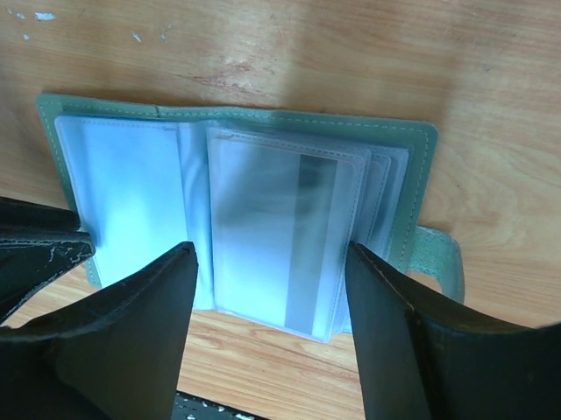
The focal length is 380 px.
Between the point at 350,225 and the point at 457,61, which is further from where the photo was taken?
the point at 350,225

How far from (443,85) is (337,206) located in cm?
5.3

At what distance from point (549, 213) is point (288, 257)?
0.097m

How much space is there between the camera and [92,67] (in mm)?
145

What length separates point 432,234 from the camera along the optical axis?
14.9 cm

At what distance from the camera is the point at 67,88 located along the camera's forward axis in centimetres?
15.1

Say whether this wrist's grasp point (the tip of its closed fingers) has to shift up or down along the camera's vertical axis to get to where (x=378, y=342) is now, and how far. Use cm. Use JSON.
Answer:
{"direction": "down", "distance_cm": 1.7}

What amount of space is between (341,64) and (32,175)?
0.502 feet

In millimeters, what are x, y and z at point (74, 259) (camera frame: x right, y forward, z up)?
(-93, 166, -22)

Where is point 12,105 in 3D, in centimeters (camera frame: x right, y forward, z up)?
(-11.8, 16.1, 4.6)

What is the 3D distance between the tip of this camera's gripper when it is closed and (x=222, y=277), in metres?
0.029

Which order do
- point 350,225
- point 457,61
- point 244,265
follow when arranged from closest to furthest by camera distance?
point 457,61
point 350,225
point 244,265

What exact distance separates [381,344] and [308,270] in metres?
0.063

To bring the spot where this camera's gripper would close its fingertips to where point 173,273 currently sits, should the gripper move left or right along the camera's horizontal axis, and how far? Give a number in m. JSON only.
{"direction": "left", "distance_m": 0.022}

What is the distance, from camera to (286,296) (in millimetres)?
166

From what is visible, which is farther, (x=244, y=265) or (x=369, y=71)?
(x=244, y=265)

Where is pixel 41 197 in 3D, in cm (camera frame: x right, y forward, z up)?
(-12.0, 18.3, 0.6)

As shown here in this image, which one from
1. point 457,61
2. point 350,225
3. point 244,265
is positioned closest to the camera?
point 457,61

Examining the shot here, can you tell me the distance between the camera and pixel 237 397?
232 mm

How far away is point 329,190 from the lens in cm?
13.8

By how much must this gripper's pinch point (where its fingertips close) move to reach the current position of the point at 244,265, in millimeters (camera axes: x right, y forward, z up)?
(-5, 14, -7)

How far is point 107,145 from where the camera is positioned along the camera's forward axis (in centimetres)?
14.9

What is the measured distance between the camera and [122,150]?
14.9 cm

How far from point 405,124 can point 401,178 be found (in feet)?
0.064

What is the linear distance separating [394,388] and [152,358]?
0.059 meters

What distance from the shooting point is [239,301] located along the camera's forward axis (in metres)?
0.175

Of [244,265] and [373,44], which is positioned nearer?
[373,44]
